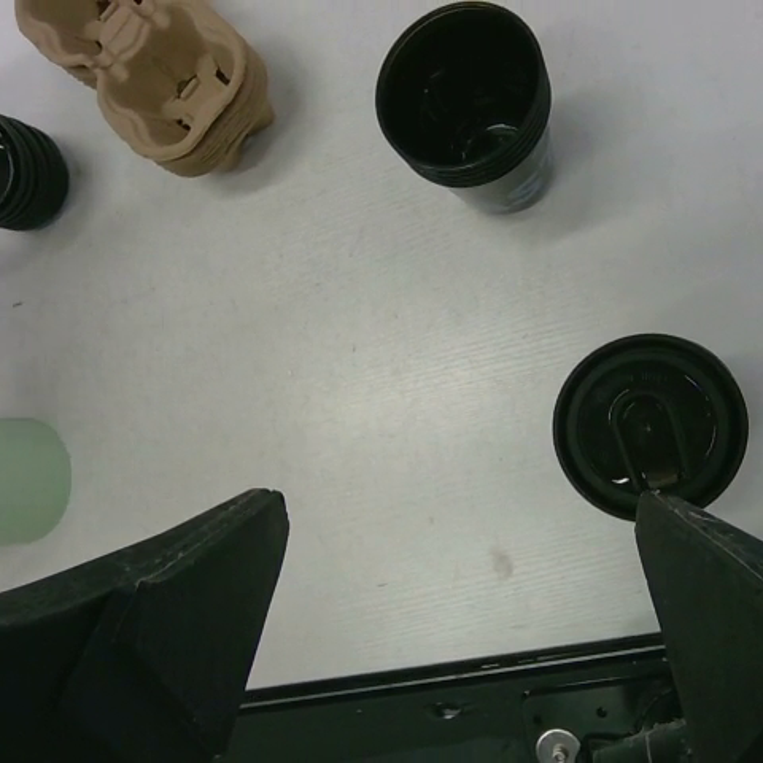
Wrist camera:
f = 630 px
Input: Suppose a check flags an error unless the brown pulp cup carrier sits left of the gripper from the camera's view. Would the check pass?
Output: yes
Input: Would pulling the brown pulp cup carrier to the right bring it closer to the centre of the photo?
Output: yes
